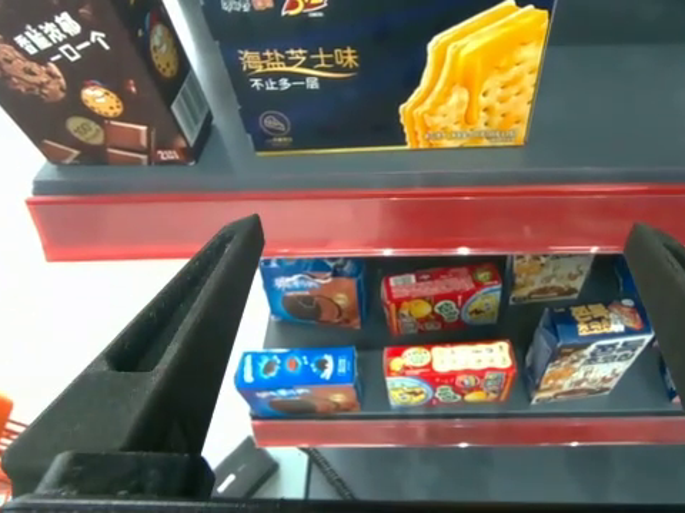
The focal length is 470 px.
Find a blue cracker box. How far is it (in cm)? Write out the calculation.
Position in the image: (378, 71)
Endpoints: (230, 76), (538, 76)
Apparent size = 538 - 230 = 308 px
Actual size ≈ 15.0 cm
Depth = focal length · actual size / apparent size = 470 · 15.0 / 308 = 22.9 cm
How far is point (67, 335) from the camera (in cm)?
114.9
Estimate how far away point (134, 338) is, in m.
0.083
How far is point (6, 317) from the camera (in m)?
1.173
